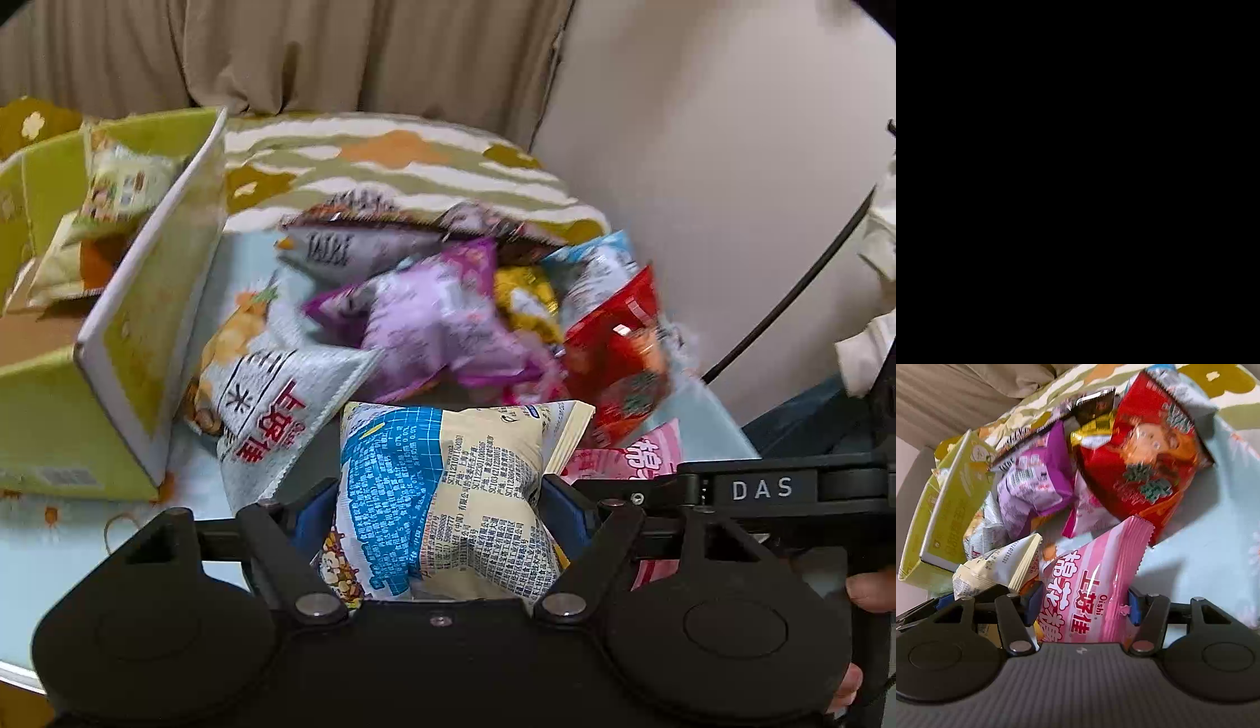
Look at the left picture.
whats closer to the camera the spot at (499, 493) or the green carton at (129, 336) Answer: The spot at (499, 493).
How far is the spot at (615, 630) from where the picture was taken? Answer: 5.2cm.
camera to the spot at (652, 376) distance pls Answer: 24.7cm.
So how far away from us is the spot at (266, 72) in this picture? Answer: 92.2cm.
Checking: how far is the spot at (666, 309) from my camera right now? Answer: 91.9cm.
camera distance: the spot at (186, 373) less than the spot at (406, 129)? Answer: Yes.
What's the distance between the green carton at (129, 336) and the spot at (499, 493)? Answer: 16.9cm.
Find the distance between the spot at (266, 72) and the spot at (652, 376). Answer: 136.1cm.
